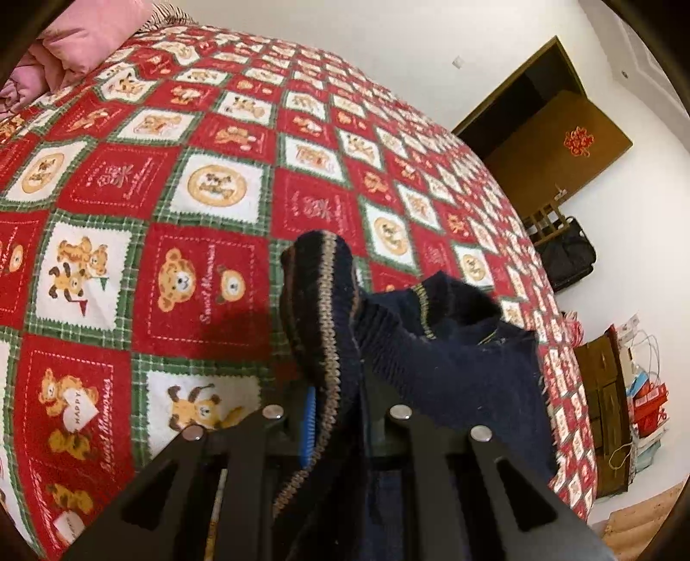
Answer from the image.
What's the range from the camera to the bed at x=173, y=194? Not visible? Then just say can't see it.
approx. 0.165 metres
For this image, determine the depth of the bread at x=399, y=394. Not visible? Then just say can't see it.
can't see it
